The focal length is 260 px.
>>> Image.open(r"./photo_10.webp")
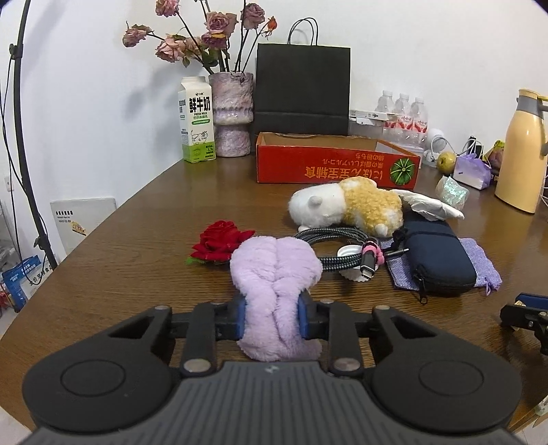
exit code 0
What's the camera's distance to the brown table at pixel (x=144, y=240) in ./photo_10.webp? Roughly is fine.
Looking through the camera, the brown table at pixel (x=144, y=240) in ./photo_10.webp is about 0.28 m away.

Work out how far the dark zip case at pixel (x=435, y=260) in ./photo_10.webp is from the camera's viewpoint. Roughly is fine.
The distance from the camera to the dark zip case at pixel (x=435, y=260) in ./photo_10.webp comes out to 0.20 m.

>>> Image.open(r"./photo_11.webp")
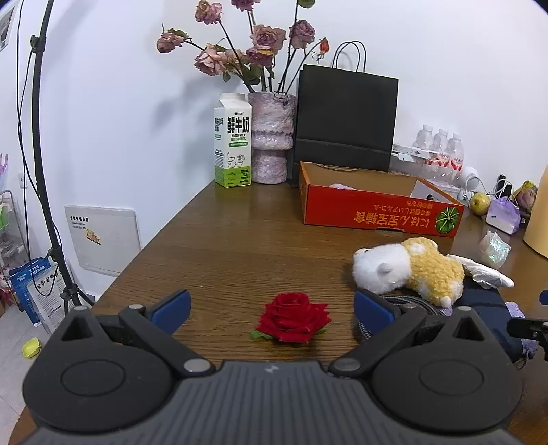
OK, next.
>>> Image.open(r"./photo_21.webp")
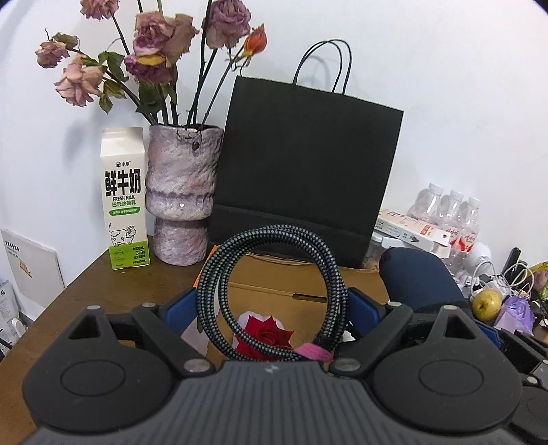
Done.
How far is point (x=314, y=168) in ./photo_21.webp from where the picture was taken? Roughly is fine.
Seen from the camera, point (x=314, y=168) in ./photo_21.webp lies at a depth of 0.35 m.

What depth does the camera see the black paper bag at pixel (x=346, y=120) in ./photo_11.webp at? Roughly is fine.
The black paper bag at pixel (x=346, y=120) in ./photo_11.webp lies at roughly 0.58 m from the camera.

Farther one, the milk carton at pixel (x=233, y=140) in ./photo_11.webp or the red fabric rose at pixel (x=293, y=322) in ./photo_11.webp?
When the milk carton at pixel (x=233, y=140) in ./photo_11.webp and the red fabric rose at pixel (x=293, y=322) in ./photo_11.webp are compared by camera distance, the farther is the milk carton.

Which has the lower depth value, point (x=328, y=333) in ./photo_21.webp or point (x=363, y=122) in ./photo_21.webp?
Of point (x=328, y=333) in ./photo_21.webp and point (x=363, y=122) in ./photo_21.webp, the shallower in depth is point (x=328, y=333) in ./photo_21.webp.

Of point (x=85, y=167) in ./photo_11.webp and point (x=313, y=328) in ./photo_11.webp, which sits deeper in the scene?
Of point (x=85, y=167) in ./photo_11.webp and point (x=313, y=328) in ./photo_11.webp, the one farther from the camera is point (x=85, y=167) in ./photo_11.webp.

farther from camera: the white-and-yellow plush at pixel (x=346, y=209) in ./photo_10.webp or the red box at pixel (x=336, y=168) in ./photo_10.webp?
Comparing the red box at pixel (x=336, y=168) in ./photo_10.webp and the white-and-yellow plush at pixel (x=346, y=209) in ./photo_10.webp, the more distant object is the red box.

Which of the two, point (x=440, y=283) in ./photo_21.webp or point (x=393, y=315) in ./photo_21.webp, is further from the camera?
Between point (x=440, y=283) in ./photo_21.webp and point (x=393, y=315) in ./photo_21.webp, the object deeper in the scene is point (x=440, y=283) in ./photo_21.webp.

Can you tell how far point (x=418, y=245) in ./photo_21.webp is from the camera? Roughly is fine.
In camera coordinates, point (x=418, y=245) in ./photo_21.webp has a depth of 0.36 m.

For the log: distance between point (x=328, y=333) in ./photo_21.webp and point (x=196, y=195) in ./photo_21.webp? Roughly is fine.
In the real scene, point (x=328, y=333) in ./photo_21.webp and point (x=196, y=195) in ./photo_21.webp are separated by 0.31 m, point to point.

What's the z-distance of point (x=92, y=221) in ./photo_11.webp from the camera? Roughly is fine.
From the lens, point (x=92, y=221) in ./photo_11.webp is about 0.87 m away.

